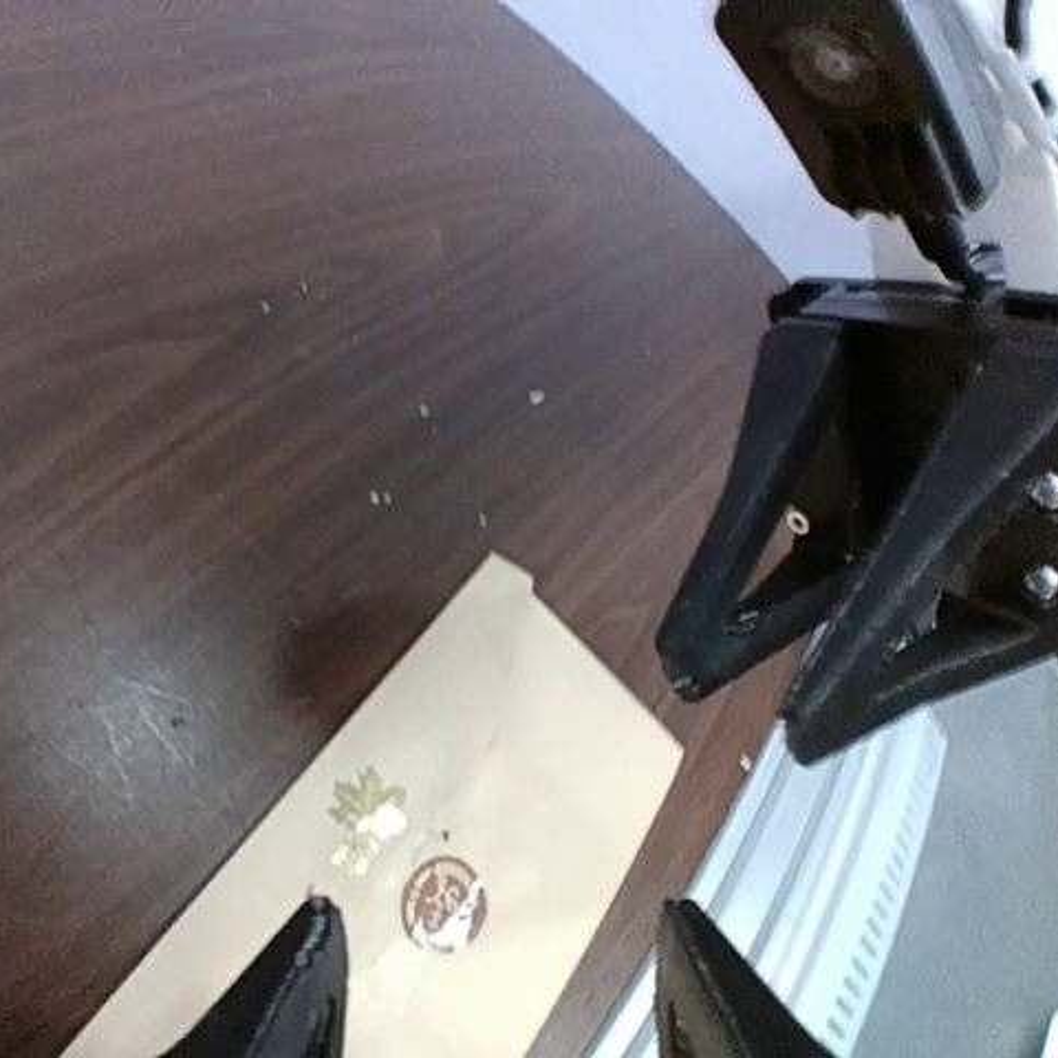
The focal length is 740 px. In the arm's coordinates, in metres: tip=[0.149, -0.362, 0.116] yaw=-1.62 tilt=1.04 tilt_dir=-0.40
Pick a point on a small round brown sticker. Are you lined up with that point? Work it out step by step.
Small round brown sticker: pixel (441, 902)
Going straight down, the gripper lands at: (283, 924)
Offset right in the image ≈ 0.049 m
Offset up in the image ≈ 0.010 m
Image right, in the arm's axes = (cos(yaw), sin(yaw)) = (cos(-1.62), sin(-1.62)) = (-0.049, -0.999)
Image up, in the arm's axes = (-sin(yaw), cos(yaw)) = (0.999, -0.049)
Move = offset right * image right + offset up * image up = 0.049 * (-0.049, -0.999) + 0.010 * (0.999, -0.049) = (0.008, -0.049) m
Target = tip + move = (0.149, -0.362) + (0.008, -0.049) = (0.157, -0.411) m
Distance to move = sqrt(0.008^2 + (-0.049)^2) = 0.050 m
Lined up (within 0.02 m)? 0.050 >= 0.02, so no
